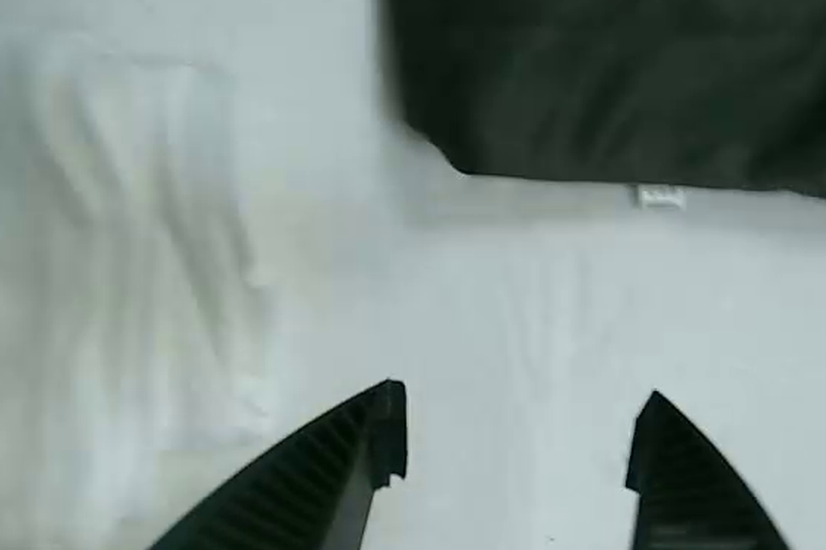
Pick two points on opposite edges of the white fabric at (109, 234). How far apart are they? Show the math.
Real span ≈ 14.5 cm
Opposite edges: (109, 52), (109, 533)
Span in pixels = 533 - 52 = 481 px
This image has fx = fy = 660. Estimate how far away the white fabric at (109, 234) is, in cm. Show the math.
Depth = focal length · real span / span in pixels = 660 · 14.5 / 481 = 19.9 cm
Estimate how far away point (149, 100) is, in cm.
19.6
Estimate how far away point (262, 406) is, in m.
0.206
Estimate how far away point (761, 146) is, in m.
0.188
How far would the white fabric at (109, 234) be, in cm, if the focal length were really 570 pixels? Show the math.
Depth = focal length · real span / span in pixels = 570 · 14.5 / 481 = 17.2 cm
